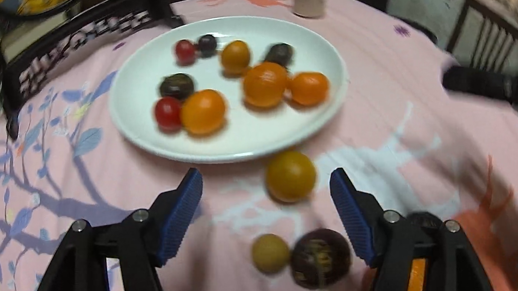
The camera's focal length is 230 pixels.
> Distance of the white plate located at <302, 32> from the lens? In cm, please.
29.2
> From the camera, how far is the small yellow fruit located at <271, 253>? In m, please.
0.117
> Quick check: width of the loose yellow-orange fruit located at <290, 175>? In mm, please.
36
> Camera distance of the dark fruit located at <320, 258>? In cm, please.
11.2
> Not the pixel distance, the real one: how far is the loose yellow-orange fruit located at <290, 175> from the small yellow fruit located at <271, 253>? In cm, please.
5.2
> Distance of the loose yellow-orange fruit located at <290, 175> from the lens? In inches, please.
5.7
